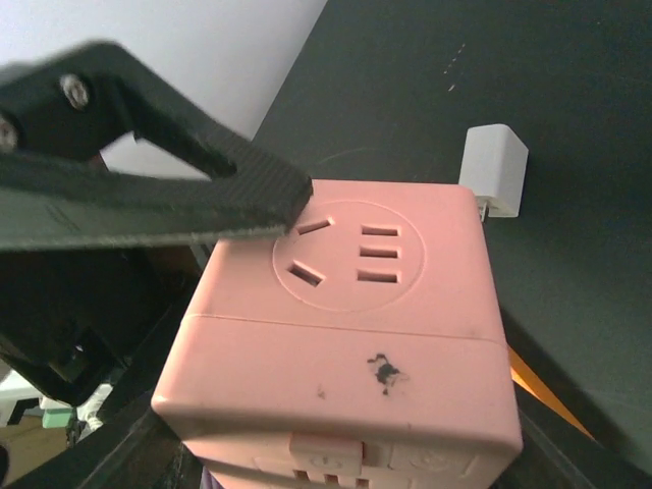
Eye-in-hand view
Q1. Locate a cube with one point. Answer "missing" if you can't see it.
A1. x=346, y=336

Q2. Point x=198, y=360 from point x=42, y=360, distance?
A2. 7.5cm

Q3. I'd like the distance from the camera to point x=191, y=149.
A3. 9.7cm

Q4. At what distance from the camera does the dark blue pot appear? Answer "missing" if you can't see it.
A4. missing

